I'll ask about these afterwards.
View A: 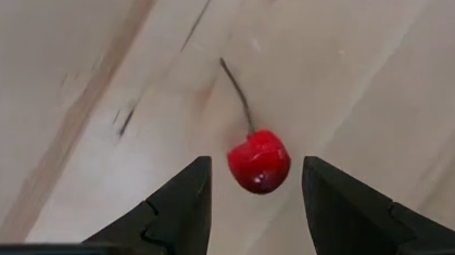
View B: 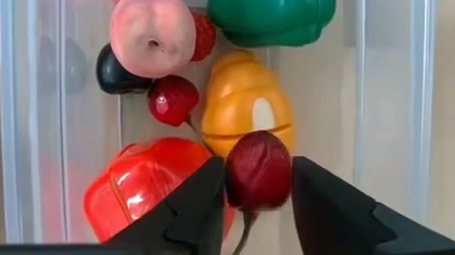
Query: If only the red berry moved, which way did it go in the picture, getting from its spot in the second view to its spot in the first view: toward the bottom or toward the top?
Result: toward the bottom
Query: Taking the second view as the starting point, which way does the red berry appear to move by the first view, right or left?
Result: right
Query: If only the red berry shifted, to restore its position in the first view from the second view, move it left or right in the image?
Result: right
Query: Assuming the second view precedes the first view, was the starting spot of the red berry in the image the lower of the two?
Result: no
